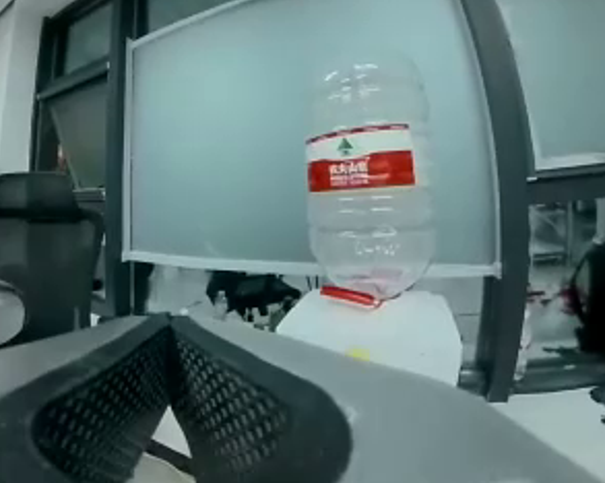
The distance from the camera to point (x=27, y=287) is 0.79 m.
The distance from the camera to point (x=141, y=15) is 1.32 m.
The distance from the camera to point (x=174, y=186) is 1.36 m.
